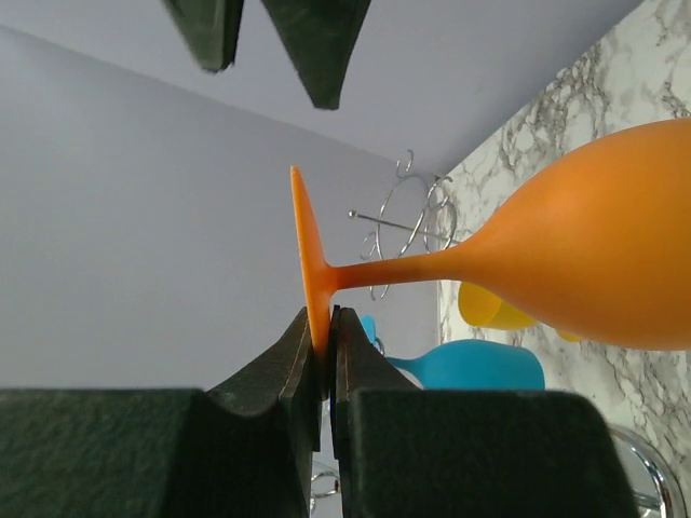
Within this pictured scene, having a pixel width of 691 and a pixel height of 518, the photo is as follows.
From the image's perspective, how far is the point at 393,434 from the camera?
0.104 ft

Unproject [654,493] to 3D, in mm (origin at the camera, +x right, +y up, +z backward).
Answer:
(313, -235, -429)

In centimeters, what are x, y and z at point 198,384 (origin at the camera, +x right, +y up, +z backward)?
(-23.8, -19.0, -66.6)

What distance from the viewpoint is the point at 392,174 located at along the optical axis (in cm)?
99.2

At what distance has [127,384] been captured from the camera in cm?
62.5

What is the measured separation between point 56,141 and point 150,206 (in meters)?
0.182

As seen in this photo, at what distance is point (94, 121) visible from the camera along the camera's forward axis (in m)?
0.739

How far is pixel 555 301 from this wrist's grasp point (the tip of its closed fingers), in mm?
74

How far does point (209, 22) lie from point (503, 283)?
127 millimetres

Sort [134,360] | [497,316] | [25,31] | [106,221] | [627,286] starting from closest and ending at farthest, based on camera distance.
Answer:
1. [627,286]
2. [497,316]
3. [134,360]
4. [106,221]
5. [25,31]

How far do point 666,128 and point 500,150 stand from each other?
2.433 ft

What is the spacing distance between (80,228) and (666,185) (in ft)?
2.487

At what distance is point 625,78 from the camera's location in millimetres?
588

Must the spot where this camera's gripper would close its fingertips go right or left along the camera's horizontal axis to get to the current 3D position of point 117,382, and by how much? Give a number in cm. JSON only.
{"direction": "left", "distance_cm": 33.6}

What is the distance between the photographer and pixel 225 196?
79.5 cm

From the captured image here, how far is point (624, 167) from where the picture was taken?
12.0cm

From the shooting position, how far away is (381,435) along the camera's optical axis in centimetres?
3.2

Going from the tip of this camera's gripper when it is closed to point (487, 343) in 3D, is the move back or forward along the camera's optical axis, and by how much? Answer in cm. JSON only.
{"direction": "forward", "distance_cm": 25.7}

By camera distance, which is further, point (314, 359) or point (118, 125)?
point (118, 125)

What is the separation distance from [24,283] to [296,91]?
0.569 metres

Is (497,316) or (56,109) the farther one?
(56,109)

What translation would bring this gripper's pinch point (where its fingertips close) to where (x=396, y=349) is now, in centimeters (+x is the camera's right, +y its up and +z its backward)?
(10.1, -14.8, -68.6)

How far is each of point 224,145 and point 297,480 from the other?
0.840 meters

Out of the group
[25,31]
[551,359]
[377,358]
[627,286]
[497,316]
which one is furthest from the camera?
[25,31]

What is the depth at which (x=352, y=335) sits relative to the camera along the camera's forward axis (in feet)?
0.368

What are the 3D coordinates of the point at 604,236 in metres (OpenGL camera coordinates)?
(0.072, 0.008, -0.118)

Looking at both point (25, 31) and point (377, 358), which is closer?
point (377, 358)
